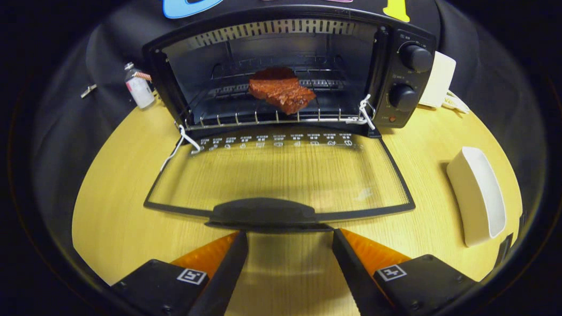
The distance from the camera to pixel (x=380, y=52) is 12.8 cm.
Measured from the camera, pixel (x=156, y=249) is 13.9 cm away.
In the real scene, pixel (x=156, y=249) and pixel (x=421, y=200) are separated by 32.1 cm, point to point.
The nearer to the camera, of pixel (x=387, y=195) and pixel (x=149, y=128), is pixel (x=387, y=195).
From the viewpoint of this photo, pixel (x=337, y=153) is 21.1 cm away.
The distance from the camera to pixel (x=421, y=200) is 15.1 cm.
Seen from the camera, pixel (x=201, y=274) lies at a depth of 6.4 cm.
